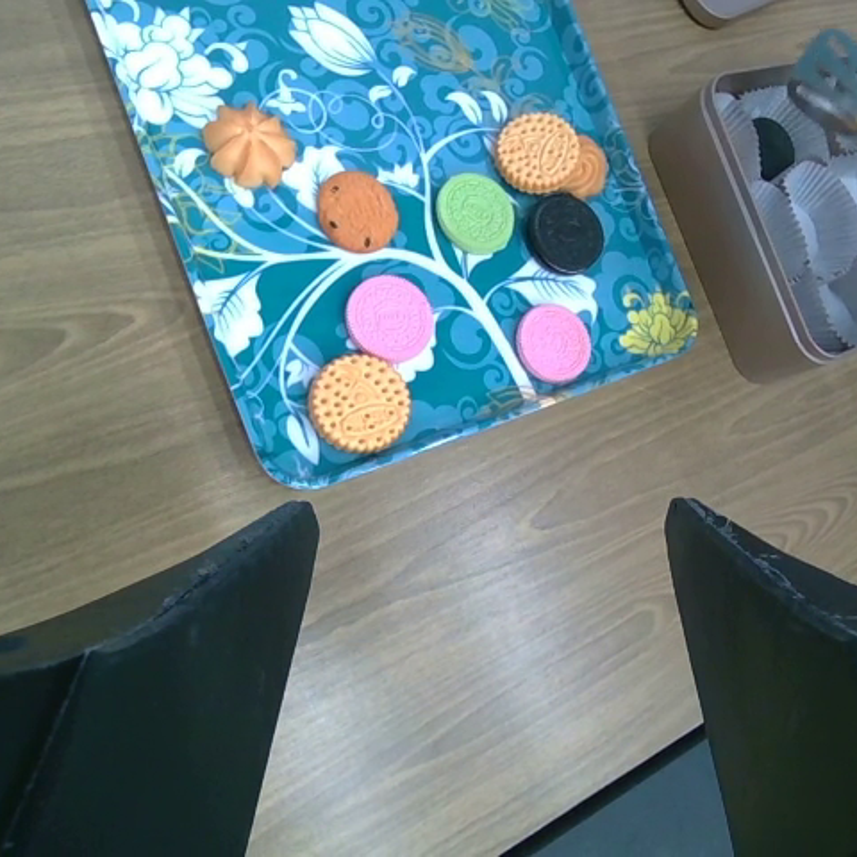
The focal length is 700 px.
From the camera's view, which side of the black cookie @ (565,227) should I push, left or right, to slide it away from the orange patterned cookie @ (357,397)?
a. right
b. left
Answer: b
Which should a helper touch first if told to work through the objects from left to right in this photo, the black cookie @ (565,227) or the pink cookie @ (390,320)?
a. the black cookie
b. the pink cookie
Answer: b
